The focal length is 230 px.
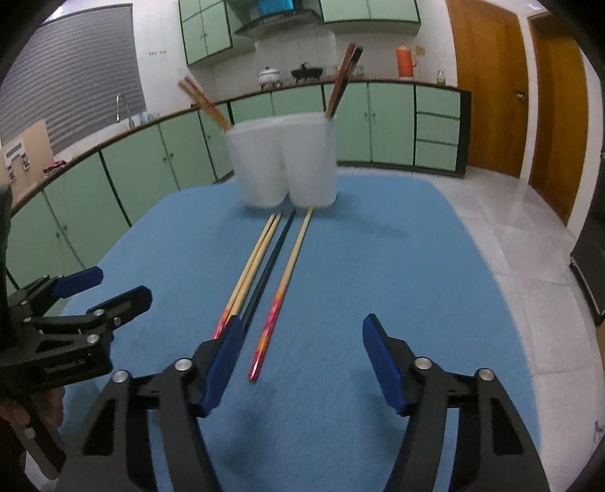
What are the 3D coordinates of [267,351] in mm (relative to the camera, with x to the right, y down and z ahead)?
(-26, 69, 162)

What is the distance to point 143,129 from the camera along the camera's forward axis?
3.580 ft

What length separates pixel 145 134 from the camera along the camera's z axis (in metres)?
1.12

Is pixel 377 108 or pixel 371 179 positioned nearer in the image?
pixel 371 179

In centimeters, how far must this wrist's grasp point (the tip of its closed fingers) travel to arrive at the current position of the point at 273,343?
5.2

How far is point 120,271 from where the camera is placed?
0.27m

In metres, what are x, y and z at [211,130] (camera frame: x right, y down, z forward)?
(-0.803, -1.125, 1.718)

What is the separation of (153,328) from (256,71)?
2.81 metres

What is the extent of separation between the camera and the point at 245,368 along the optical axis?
0.15 meters

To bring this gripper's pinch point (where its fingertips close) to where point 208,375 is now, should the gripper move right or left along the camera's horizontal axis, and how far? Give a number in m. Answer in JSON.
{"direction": "left", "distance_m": 0.033}

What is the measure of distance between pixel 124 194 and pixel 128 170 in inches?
6.14

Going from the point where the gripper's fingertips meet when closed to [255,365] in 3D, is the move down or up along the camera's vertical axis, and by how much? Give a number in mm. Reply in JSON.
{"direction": "down", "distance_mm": 40}

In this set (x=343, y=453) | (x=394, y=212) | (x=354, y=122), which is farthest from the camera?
(x=354, y=122)

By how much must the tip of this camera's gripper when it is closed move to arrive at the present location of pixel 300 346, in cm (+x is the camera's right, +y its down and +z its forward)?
(-0.3, 2.9, 3.3)

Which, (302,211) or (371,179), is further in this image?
(371,179)

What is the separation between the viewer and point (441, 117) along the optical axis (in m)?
1.30

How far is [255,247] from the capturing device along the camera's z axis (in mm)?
256

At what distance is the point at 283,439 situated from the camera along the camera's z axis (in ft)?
0.36

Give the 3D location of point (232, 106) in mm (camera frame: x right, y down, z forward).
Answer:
(-678, -1466, 1826)

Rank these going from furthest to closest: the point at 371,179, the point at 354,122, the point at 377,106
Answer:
the point at 354,122
the point at 377,106
the point at 371,179

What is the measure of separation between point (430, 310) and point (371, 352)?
10.4 cm

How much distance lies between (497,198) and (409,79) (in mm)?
1138

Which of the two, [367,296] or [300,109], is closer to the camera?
[367,296]

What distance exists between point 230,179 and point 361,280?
2.13m

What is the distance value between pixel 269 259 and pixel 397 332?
0.476ft

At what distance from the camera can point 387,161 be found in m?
1.73

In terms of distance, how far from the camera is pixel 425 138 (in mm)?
1469
